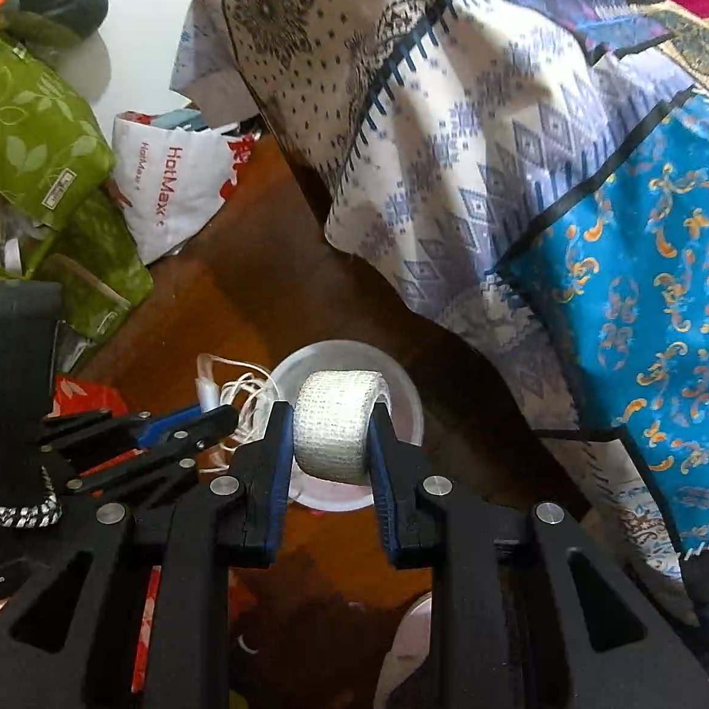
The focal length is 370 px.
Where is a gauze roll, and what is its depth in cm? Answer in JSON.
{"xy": [333, 410], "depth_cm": 11.1}
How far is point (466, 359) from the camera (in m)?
0.526
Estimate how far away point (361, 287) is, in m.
0.605
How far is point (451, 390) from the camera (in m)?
0.519
